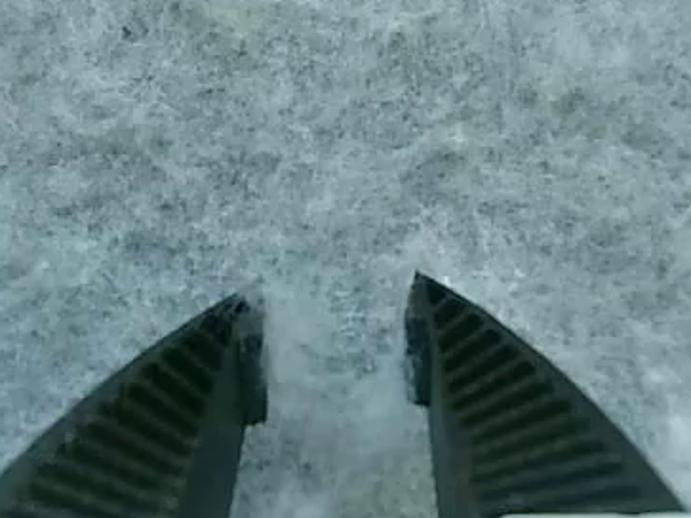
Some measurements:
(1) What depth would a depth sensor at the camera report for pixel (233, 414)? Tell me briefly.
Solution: Roughly 0.11 metres from the viewpoint.
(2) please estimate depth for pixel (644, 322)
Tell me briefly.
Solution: Its depth is about 0.13 metres.
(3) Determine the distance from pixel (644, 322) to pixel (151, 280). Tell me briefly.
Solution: Best guess: 0.07 metres.
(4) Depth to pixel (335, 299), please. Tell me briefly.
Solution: Looks like 0.13 metres.
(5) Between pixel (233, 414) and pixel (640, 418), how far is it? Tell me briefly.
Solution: My estimate is 0.06 metres.
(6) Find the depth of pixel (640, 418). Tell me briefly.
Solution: Looks like 0.13 metres.
